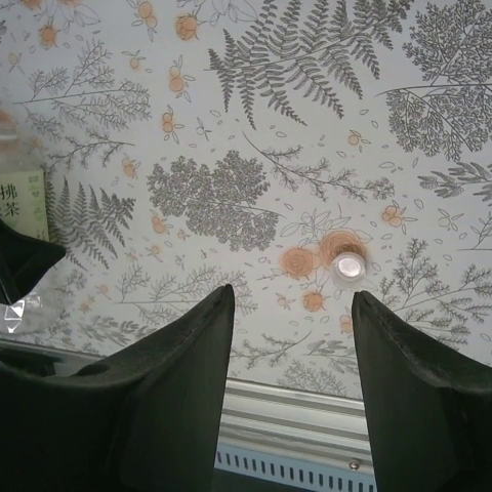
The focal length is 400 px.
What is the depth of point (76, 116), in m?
0.375
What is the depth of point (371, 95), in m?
0.296
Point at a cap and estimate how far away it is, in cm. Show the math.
Location: (349, 265)
Endpoints: (331, 271), (365, 271)
Span in pixels = 365 − 331 = 34 px
True span ≈ 2.9 cm
Depth = focal length × true span / span in pixels = 400 × 2.9 / 34 = 34.1 cm
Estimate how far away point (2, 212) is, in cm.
37.5
